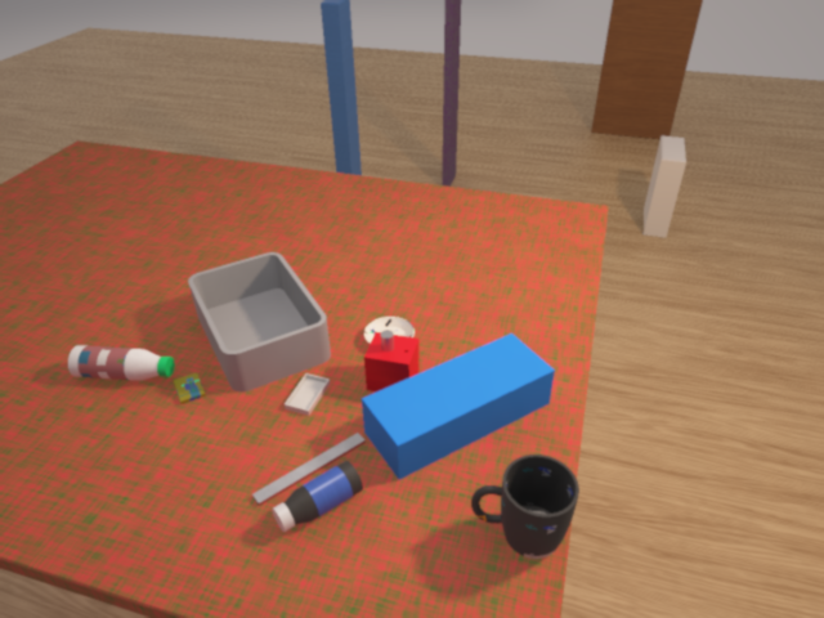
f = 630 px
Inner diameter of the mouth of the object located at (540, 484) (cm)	7.5
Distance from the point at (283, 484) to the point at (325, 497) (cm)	7.7
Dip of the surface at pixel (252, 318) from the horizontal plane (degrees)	0
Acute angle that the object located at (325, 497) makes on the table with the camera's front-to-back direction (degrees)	54
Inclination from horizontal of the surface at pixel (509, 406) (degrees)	90
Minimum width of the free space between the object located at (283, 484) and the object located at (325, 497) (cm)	2.9
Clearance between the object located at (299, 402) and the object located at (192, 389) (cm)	12.4
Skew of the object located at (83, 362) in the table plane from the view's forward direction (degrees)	83
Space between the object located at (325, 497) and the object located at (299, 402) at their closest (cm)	12.1
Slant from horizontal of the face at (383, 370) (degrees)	90
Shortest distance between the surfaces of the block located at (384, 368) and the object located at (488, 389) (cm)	2.4
